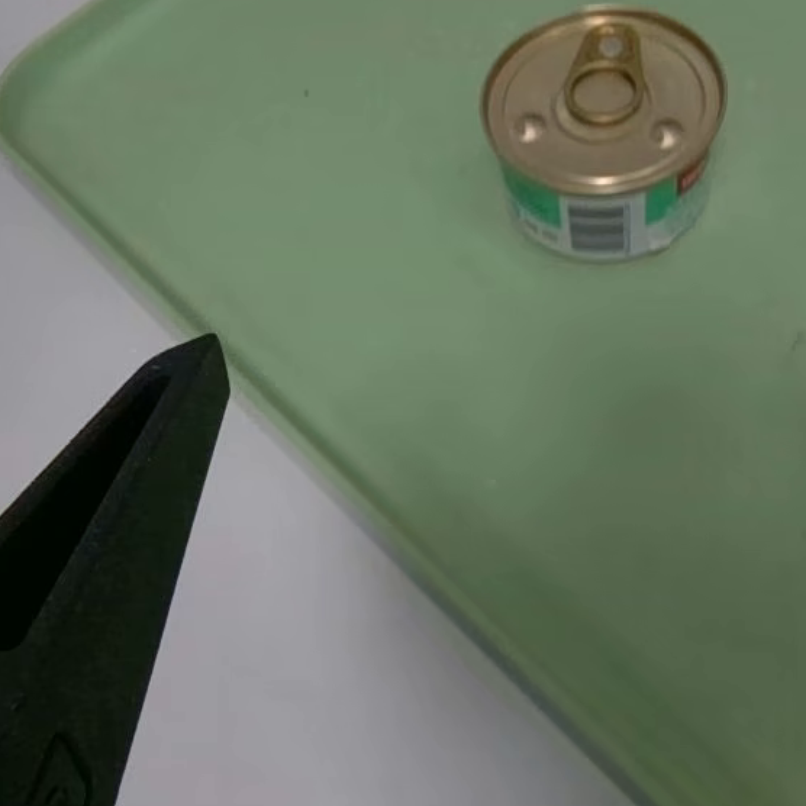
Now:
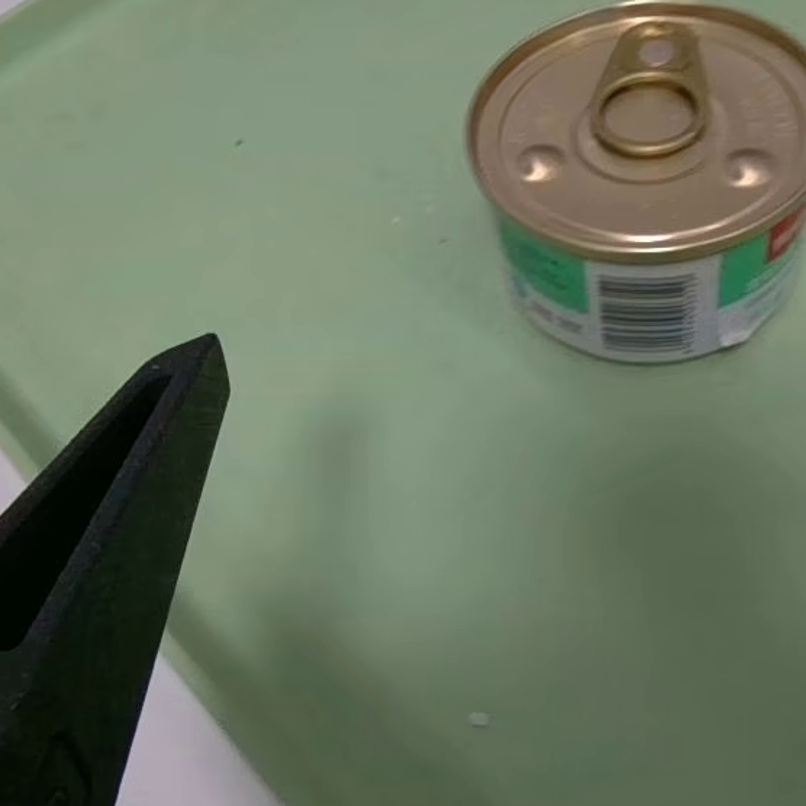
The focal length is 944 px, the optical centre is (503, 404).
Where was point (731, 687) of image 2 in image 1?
[644, 462]
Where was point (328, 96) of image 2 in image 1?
[373, 56]
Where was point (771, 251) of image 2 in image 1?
[681, 188]
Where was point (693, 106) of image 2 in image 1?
[633, 87]
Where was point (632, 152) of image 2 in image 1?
[591, 120]
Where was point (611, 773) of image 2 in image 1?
[569, 510]
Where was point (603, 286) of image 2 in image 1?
[571, 211]
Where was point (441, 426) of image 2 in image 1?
[463, 303]
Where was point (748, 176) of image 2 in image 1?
[667, 138]
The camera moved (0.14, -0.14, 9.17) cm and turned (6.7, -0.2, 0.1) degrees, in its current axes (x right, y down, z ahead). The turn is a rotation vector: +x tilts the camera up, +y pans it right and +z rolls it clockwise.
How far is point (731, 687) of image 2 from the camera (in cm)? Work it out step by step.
Same point in image 1: (644, 462)
Lens distortion: small
Without the rotation = (644, 462) rotated by (-6.7, 0.2, -0.1) degrees = (650, 574)
Disparity in y = 574 − 687 = -113 px
Pixels from centre = 574 − 404 = 170 px
Depth = (focal length × move down − pixels from centre × move ahead) ÷ disparity = (944 × (-0.14) − 170 × 9.17) ÷ (-113) = (-132.16 − 1558.9) ÷ (-113) = -1691.06 ÷ (-113) = 15.0 cm
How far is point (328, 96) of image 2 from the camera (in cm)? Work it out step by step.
Same point in image 1: (373, 56)
Lens distortion: small
Without the rotation = (373, 56) rotated by (-6.7, 0.2, -0.1) degrees = (380, 177)
Disparity in y = 177 − 96 = 81 px
Pixels from centre = 177 − 404 = -227 px
Depth = (focal length × move down − pixels from centre × move ahead) ÷ disparity = (944 × (-0.14) − (-227) × 9.17) ÷ 81 = (-132.16 − (-2081.59)) ÷ 81 = 1949.43 ÷ 81 = 24.1 cm
